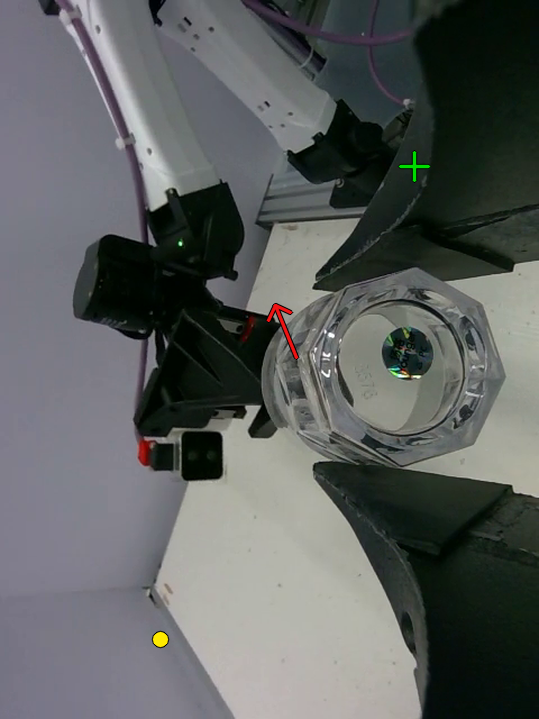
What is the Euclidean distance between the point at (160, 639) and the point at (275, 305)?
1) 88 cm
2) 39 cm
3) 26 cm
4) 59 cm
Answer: 4)
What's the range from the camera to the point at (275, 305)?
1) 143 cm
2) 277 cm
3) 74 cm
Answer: 3)
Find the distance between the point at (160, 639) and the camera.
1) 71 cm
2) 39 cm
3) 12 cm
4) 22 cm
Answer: 1)
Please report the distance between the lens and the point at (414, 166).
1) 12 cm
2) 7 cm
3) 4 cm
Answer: 2)
